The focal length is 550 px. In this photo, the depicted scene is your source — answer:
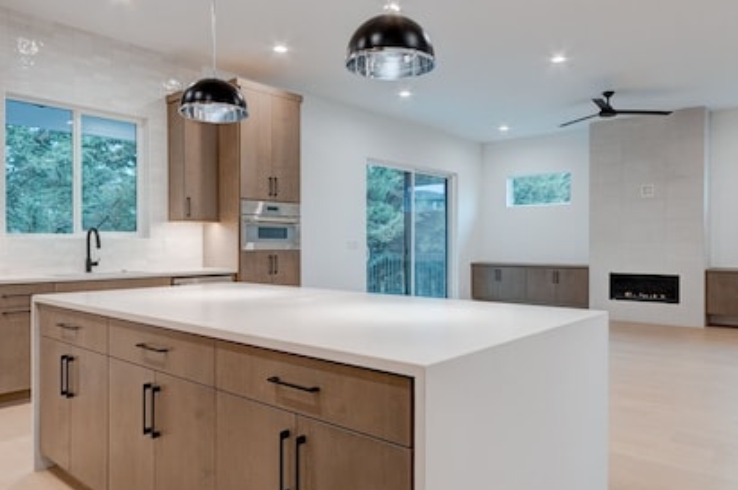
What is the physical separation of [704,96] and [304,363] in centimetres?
707

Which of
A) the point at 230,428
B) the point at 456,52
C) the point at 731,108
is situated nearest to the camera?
the point at 230,428

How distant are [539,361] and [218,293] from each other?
6.19 ft

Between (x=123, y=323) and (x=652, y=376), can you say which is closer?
(x=123, y=323)

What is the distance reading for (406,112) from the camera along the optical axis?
770cm

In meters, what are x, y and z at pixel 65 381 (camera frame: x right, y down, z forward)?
(-1.40, 0.64, 2.67)

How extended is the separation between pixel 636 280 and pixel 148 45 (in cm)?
687

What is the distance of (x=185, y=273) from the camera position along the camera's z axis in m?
4.92

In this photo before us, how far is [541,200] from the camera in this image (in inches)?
368

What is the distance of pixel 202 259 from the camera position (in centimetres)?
572

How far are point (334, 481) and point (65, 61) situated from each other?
15.3 ft

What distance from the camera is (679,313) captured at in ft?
24.2

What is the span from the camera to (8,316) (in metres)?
4.02

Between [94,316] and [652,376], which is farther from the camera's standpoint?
[652,376]

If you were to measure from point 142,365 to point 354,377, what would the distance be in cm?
115

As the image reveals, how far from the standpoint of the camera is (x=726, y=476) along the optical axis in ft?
8.58

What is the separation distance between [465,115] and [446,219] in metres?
2.07

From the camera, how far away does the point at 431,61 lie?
2221 millimetres

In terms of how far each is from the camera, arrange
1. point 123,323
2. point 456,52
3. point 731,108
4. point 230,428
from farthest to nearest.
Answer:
point 731,108
point 456,52
point 123,323
point 230,428

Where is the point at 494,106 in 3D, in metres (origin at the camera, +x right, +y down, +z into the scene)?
(1.69, -1.85, 7.32)

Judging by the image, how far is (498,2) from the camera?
411 centimetres

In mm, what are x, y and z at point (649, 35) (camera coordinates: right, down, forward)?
(2441, -1826, 4685)
